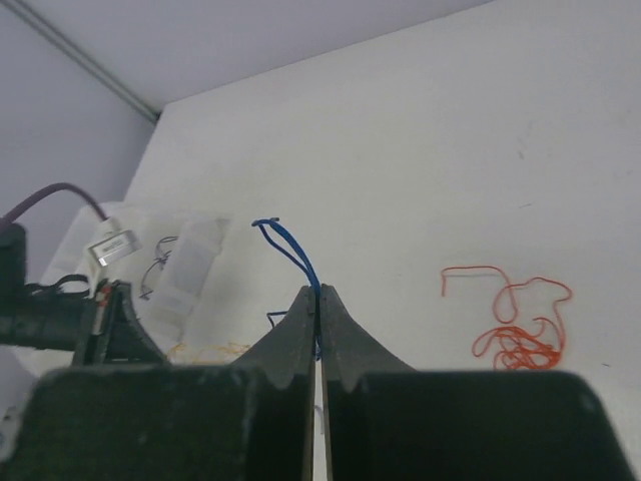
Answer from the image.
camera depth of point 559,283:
14.9 in
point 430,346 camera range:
16.3 in
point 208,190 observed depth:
28.8 in
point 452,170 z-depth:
19.3 in
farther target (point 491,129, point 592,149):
point 491,129
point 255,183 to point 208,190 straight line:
4.6 in
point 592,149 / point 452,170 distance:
5.8 in
